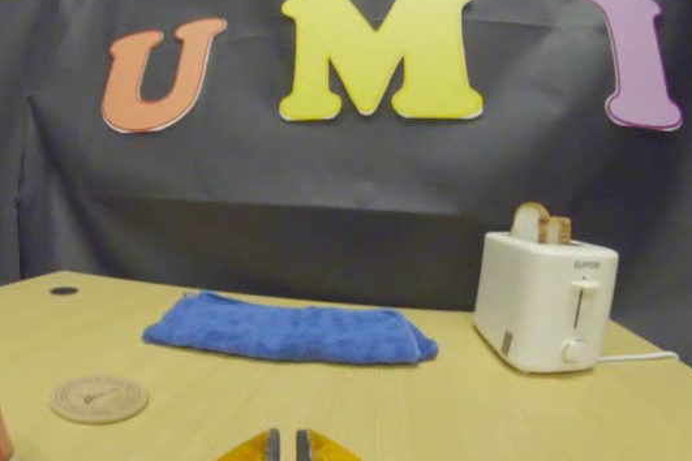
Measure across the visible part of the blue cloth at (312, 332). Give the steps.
Real span ≈ 35.0 cm
Edge pixels: (163, 317), (436, 345)
Span in pixels = √((436 - 163)² + (345 - 317)²) = 274 px
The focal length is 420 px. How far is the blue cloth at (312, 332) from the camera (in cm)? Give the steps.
Distance = focal length · real span / span in pixels = 420 · 35.0 / 274 = 53.6 cm
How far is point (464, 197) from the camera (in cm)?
61.3
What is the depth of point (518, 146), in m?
0.565
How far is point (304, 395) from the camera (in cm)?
37.1
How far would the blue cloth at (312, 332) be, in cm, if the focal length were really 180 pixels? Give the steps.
Distance = focal length · real span / span in pixels = 180 · 35.0 / 274 = 23.0 cm
